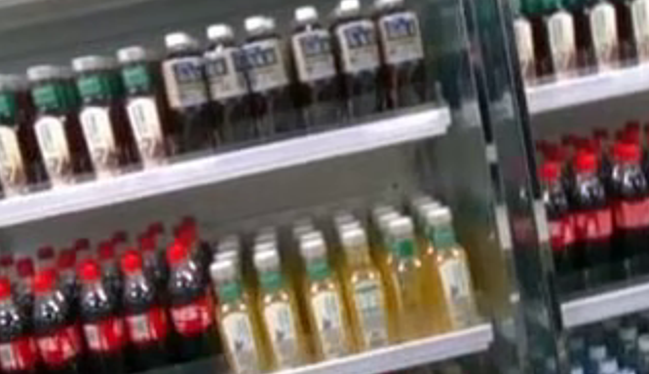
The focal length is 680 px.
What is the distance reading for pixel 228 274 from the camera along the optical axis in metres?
1.068

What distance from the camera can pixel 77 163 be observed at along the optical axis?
3.503ft

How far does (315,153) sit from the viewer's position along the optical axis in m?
1.053

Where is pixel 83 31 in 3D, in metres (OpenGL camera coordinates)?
(-0.468, 0.299, -1.347)

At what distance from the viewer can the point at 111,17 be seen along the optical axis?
52.84 inches

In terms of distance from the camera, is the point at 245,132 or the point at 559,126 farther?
the point at 559,126

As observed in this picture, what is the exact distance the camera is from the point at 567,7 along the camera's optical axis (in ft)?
3.704

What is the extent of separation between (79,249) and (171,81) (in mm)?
403

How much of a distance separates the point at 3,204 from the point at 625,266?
39.53 inches

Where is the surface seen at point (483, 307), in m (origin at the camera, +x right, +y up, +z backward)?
(0.259, -0.195, -1.084)

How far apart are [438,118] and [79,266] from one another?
610 millimetres

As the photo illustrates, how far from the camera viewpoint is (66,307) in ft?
3.445

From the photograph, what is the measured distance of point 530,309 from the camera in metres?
0.998

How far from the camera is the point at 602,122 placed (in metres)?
1.372

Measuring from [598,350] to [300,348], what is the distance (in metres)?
0.577

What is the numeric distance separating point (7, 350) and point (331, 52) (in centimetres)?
68.3

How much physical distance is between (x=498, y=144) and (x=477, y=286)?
256 mm

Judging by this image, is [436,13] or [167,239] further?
[167,239]

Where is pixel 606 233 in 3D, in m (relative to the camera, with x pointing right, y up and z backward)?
(0.470, -0.077, -1.110)

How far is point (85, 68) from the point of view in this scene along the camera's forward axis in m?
1.050
